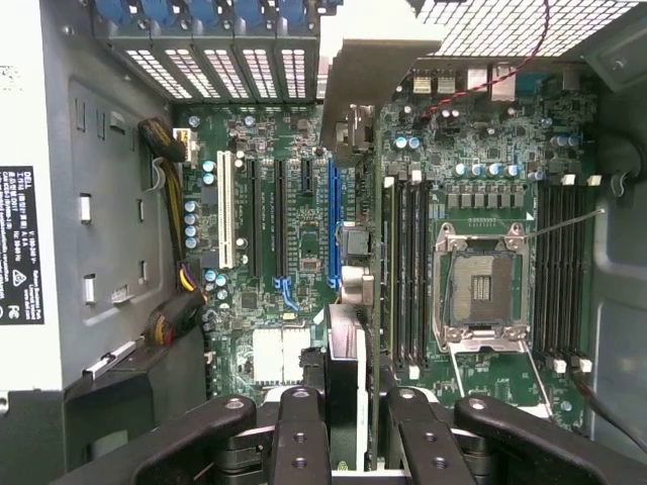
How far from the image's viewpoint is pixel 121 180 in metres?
0.222

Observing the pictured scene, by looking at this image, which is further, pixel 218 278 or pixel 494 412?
pixel 218 278

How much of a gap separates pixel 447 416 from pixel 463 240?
0.722ft

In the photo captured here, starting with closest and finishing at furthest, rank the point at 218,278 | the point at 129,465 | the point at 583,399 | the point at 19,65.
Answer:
the point at 129,465 → the point at 19,65 → the point at 218,278 → the point at 583,399

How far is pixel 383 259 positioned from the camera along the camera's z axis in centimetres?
30.5

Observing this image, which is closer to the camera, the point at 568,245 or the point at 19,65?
the point at 19,65

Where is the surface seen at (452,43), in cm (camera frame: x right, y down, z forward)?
(8.1, -12.8, 24.7)

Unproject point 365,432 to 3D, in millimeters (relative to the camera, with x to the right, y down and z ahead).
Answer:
(13, 56, 118)

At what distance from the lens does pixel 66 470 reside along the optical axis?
0.544ft

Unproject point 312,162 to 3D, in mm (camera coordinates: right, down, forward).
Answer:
(-7, -64, 300)

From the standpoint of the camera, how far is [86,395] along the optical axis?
17.2 cm

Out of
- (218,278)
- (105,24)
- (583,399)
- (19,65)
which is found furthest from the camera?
(583,399)

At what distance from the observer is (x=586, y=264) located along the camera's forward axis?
31.6cm

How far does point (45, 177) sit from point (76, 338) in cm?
7.1

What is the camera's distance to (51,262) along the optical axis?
0.161 metres

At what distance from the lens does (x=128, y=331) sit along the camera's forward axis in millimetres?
226

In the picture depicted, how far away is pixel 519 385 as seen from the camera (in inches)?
12.65

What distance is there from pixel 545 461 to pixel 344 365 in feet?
0.181

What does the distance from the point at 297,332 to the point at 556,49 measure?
10.40 inches

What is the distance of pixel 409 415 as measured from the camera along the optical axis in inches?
3.93

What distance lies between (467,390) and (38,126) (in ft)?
1.071

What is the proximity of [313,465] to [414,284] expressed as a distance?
24.7cm
